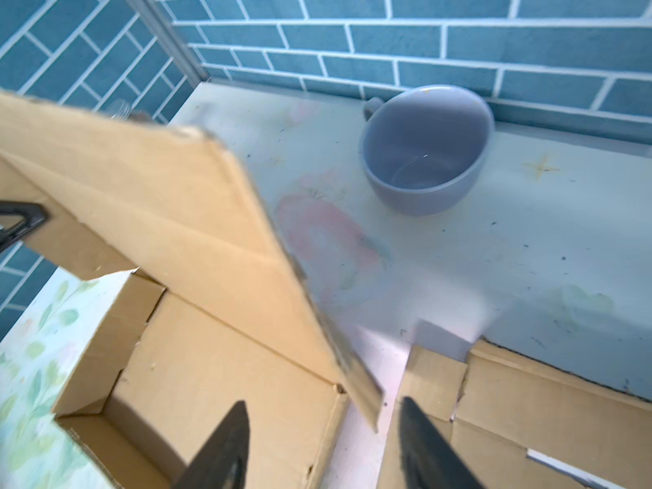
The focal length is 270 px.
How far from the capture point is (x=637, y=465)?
0.609 feet

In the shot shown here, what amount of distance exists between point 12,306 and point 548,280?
865 millimetres

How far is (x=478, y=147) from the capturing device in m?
0.262

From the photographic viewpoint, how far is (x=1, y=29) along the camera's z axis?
42.4 cm

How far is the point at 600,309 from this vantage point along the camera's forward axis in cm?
23.1

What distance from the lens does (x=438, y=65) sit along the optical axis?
1.133 ft

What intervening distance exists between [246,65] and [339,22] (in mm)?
262

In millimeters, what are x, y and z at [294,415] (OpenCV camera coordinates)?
(-32, 160, 268)

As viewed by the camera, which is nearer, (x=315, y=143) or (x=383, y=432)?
(x=383, y=432)

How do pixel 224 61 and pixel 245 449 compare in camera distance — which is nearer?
pixel 245 449

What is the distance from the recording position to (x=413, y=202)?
10.11 inches

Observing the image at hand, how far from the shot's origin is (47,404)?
38.2 centimetres

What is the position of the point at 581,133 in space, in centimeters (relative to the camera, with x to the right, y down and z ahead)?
(28.4, -11.5, 31.9)

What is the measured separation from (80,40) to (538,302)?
2.550 ft

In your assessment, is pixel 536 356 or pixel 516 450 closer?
pixel 516 450

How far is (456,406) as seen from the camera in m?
0.231

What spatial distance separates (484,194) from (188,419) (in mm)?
402

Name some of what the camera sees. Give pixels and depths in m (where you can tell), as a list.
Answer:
- lid (158, 212)
- grey-blue cup (425, 148): 0.327 m
